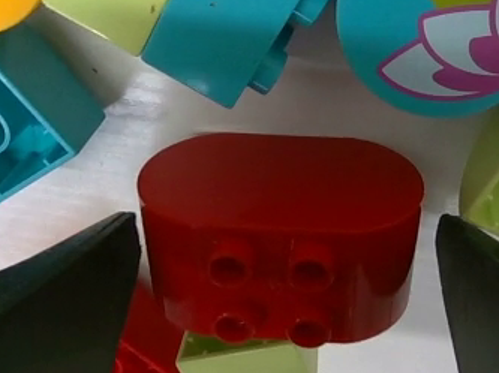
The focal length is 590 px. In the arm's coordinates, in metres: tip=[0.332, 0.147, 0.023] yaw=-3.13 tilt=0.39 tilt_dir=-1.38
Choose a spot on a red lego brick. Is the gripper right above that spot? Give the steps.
Red lego brick: pixel (280, 238)
Where the gripper would land: (285, 228)
Offset right in the picture ≈ 0.003 m
Offset up in the picture ≈ 0.019 m
Picture right, in the arm's axes = (cos(yaw), sin(yaw)) = (cos(-3.13), sin(-3.13)) = (-1.000, -0.012)
Picture up, in the arm's axes = (-sin(yaw), cos(yaw)) = (0.012, -1.000)
Move = offset right × picture right + offset up × picture up = 0.003 × (-1.000, -0.012) + 0.019 × (0.012, -1.000) = (-0.003, -0.019) m
New position = tip + move = (0.332, 0.147) + (-0.003, -0.019) = (0.329, 0.128) m
Length of the move = √((-0.003)² + (-0.019)²) = 0.019 m
Lined up (within 0.02 m)? 0.019 < 0.02, so yes
